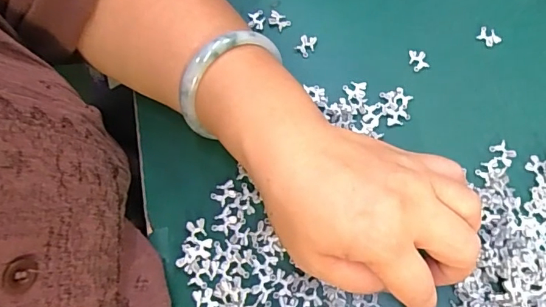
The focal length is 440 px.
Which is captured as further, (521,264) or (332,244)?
(521,264)

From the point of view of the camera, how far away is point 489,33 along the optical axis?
11.50 inches

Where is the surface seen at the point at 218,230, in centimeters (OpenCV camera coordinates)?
(-3.2, 4.6, 27.9)

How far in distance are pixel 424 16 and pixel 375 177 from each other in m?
0.16

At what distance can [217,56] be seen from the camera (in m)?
0.24

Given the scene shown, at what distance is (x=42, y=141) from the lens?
0.691 feet

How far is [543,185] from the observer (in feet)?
0.84

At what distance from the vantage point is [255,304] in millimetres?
263

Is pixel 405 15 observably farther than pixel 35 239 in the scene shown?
Yes

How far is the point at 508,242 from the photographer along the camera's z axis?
247mm

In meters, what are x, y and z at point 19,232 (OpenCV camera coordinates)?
(-0.100, 0.031, 0.194)

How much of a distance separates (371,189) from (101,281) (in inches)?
5.29

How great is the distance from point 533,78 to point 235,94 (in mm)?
208

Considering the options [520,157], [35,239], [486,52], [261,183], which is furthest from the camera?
[486,52]

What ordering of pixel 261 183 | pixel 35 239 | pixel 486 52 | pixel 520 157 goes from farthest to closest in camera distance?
pixel 486 52, pixel 520 157, pixel 261 183, pixel 35 239

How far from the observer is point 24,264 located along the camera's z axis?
19.4cm

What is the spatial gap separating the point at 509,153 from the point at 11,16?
11.84 inches

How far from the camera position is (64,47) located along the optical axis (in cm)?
27.5

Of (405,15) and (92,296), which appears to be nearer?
(92,296)

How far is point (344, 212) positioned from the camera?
0.20 meters

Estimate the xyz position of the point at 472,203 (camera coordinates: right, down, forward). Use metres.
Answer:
(0.100, 0.025, 0.212)

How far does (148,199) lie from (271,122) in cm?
11.2

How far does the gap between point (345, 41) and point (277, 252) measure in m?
0.15
